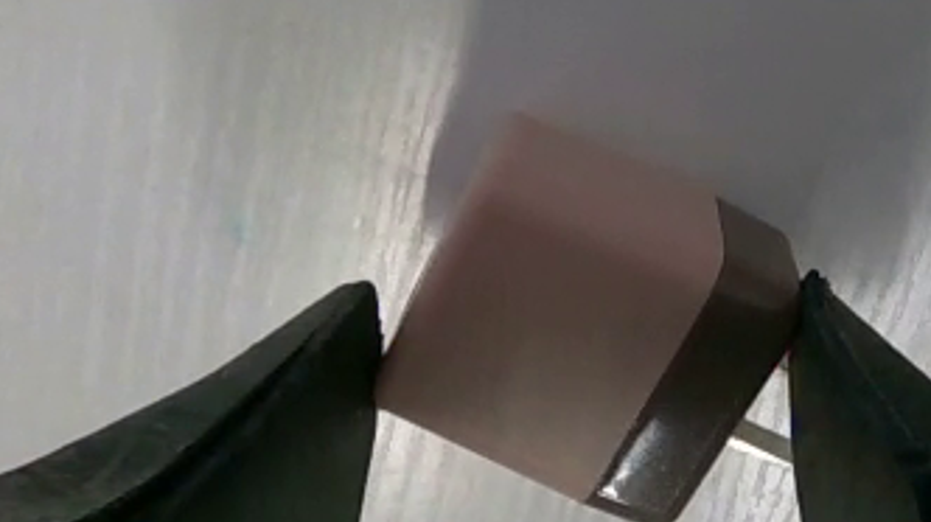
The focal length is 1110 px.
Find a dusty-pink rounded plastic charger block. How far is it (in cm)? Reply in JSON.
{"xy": [595, 324], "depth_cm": 13.4}
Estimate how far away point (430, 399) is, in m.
0.14
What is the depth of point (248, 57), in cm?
15.9
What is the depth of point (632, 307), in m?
0.13
